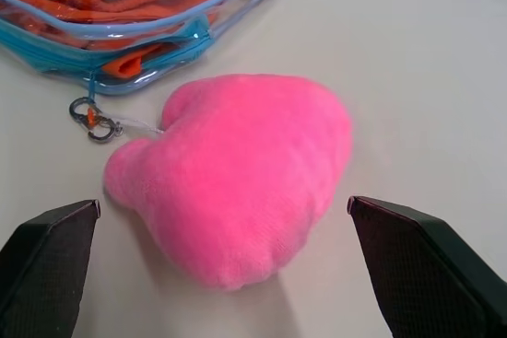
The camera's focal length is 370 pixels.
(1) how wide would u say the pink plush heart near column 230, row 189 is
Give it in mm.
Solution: 83 millimeters
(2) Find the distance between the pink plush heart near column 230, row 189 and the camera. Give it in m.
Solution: 0.107 meters
